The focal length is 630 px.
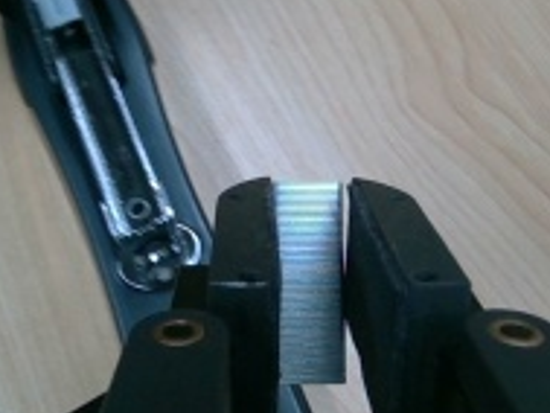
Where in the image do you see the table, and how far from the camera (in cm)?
(548, 62), 25.8 cm

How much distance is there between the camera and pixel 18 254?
22.7cm

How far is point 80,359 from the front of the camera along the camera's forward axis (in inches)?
8.38

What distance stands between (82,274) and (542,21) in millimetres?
211

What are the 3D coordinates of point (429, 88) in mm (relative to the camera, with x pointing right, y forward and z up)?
(61, 253, 47)

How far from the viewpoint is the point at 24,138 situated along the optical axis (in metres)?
0.24

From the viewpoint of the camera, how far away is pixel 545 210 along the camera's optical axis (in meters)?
0.23

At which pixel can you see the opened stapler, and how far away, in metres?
[94,120], 0.212 metres

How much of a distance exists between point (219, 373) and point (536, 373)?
0.102 ft

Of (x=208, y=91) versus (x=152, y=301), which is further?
(x=208, y=91)

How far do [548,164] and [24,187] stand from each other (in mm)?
198

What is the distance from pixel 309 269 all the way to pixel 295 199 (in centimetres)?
1.2

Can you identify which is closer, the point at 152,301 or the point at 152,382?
the point at 152,382

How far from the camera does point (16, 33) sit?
0.23m

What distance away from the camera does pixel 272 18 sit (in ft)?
0.87

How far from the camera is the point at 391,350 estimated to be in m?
0.08

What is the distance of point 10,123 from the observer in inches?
9.70

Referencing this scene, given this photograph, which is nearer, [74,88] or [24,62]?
[74,88]

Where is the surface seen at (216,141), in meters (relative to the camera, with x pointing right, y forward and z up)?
(-0.023, 0.244, 0.025)
